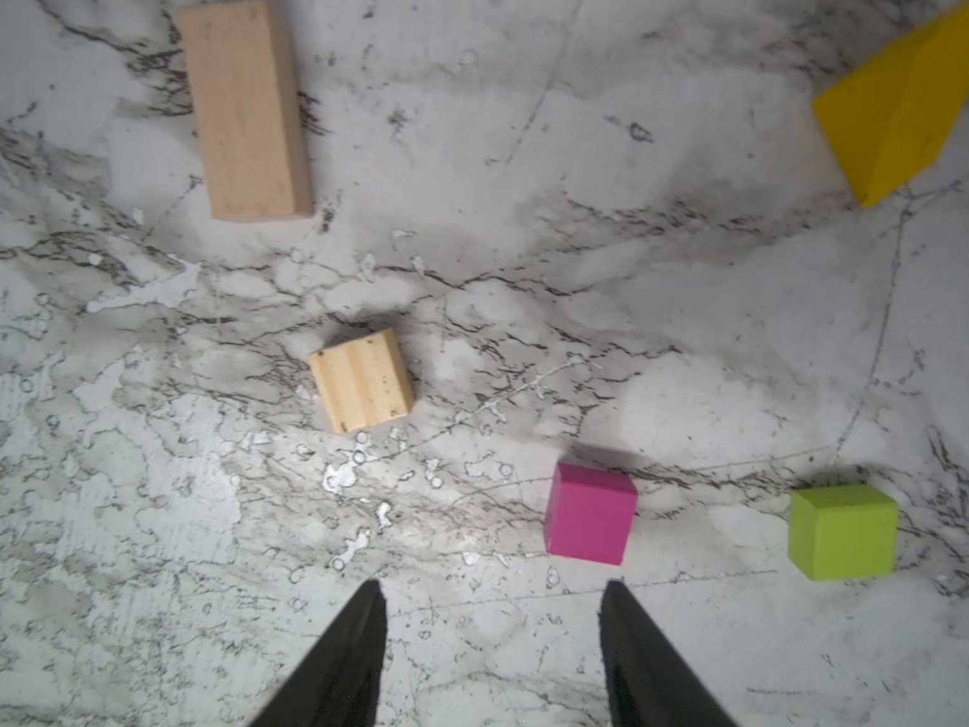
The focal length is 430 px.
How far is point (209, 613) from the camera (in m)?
0.187
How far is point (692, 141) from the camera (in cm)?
14.9
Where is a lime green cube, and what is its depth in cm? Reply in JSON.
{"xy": [843, 520], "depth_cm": 15.9}
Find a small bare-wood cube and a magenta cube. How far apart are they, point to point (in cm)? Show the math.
Small bare-wood cube: at (358, 370), depth ≈ 15.1 cm
Magenta cube: at (590, 512), depth ≈ 15.9 cm
Difference across the image ≈ 9.8 cm
Depth difference = 15.9 − 15.1 = 0.8 cm
Total distance = √(difference across the image² + depth difference²) = √(9.8² + 0.8²) = 9.8 cm
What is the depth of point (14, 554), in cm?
18.3
